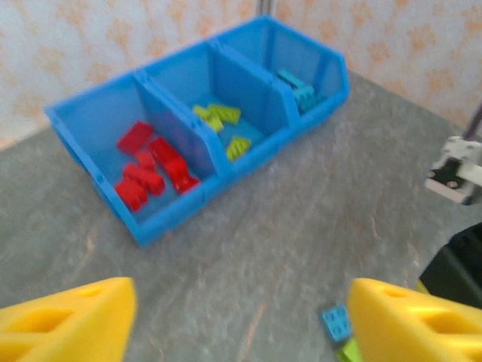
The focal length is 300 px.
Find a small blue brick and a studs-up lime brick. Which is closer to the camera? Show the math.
Small blue brick: at (335, 320), depth ≈ 35.6 cm
Studs-up lime brick: at (230, 115), depth ≈ 56.6 cm
Depths: 35.6 < 56.6
Closer: small blue brick
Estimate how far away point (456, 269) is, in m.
0.214
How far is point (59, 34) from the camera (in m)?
0.518
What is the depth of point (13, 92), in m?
0.517
